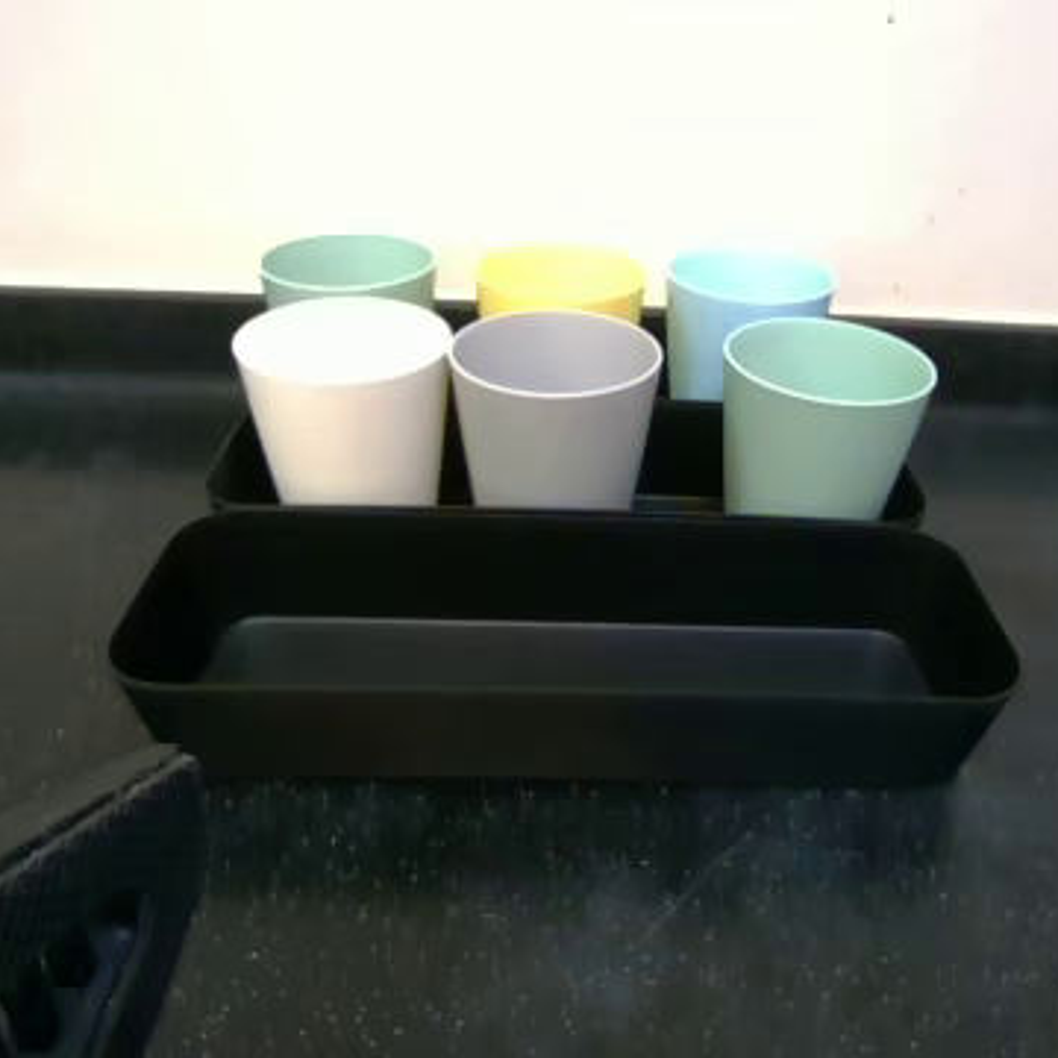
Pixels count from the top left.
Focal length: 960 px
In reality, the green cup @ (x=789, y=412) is 6.9 cm wide.
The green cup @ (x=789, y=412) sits 33.8 cm from the camera.
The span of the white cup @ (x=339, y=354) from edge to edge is 6.8 cm.
